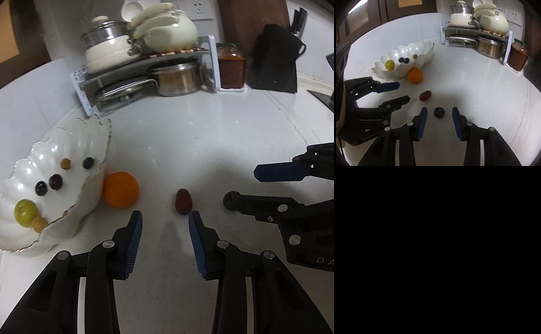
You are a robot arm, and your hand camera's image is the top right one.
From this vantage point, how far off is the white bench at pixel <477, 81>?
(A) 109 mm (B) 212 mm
B
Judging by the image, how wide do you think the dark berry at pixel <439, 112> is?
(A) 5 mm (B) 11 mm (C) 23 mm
C
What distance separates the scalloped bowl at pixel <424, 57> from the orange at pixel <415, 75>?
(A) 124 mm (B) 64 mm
B
